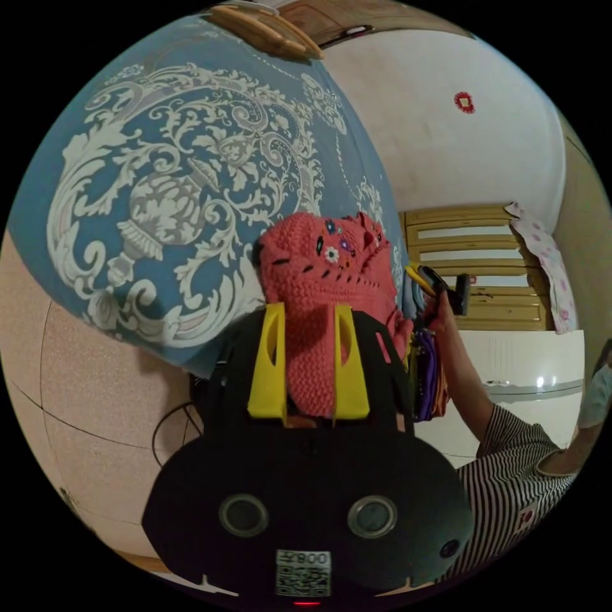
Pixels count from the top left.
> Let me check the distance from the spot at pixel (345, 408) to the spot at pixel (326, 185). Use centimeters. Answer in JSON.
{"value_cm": 38.5}
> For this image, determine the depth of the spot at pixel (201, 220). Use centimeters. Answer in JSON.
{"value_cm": 13.5}
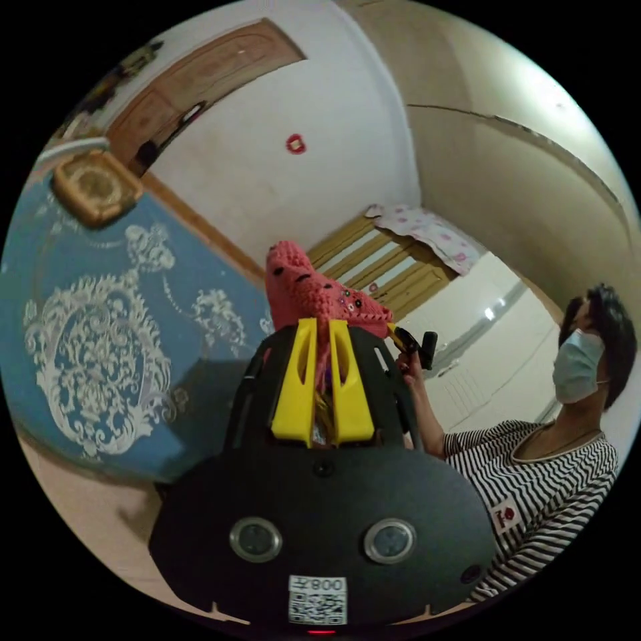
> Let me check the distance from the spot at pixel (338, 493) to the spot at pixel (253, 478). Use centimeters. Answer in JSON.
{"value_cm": 2.5}
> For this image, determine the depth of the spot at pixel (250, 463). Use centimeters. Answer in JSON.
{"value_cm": 4.7}
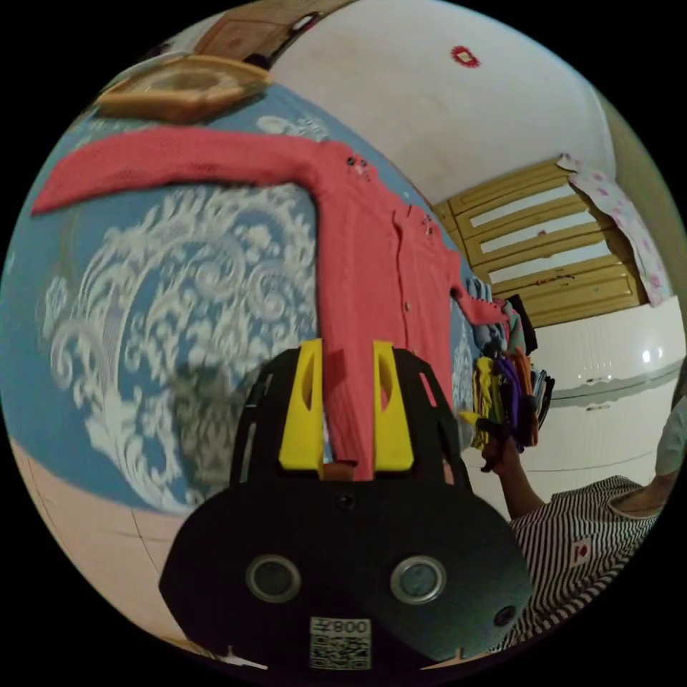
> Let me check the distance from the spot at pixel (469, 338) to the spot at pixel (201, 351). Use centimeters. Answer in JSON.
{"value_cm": 92.1}
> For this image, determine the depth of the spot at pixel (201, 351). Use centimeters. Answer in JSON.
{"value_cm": 18.3}
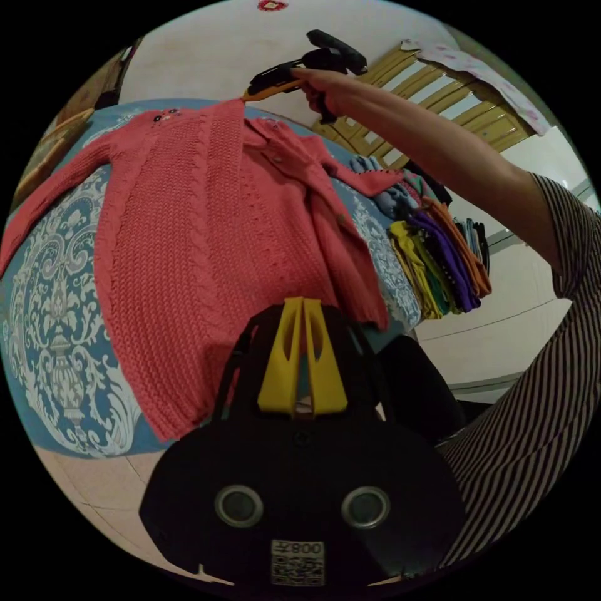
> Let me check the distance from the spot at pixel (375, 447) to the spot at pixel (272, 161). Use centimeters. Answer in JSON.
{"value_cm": 54.8}
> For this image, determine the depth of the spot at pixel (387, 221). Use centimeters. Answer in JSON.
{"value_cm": 66.8}
